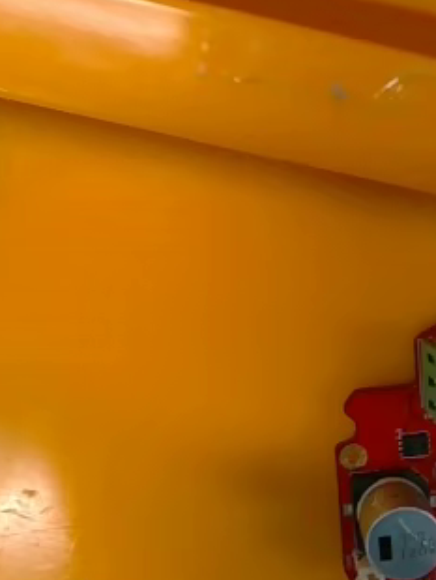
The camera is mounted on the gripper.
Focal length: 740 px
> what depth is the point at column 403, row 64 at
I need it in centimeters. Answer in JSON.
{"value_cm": 8.0}
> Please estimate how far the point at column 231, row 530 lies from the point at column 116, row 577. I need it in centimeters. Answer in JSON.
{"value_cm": 3.1}
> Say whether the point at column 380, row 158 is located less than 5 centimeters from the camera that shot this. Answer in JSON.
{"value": false}
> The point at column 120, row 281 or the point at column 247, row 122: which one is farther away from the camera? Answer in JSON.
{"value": "point at column 120, row 281"}
